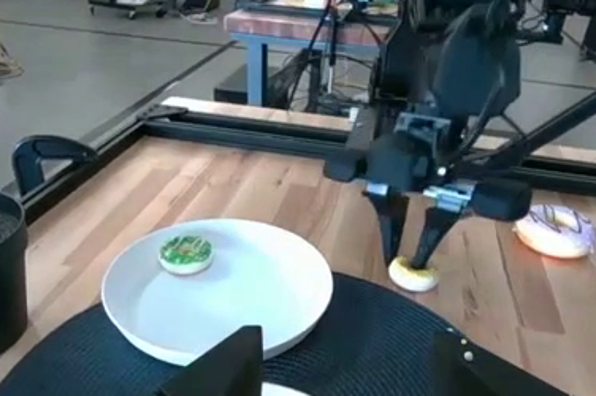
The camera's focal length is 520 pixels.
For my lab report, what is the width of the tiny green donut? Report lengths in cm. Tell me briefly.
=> Close to 5.0 centimeters.
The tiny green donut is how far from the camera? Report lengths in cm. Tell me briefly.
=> 48.4 centimeters.
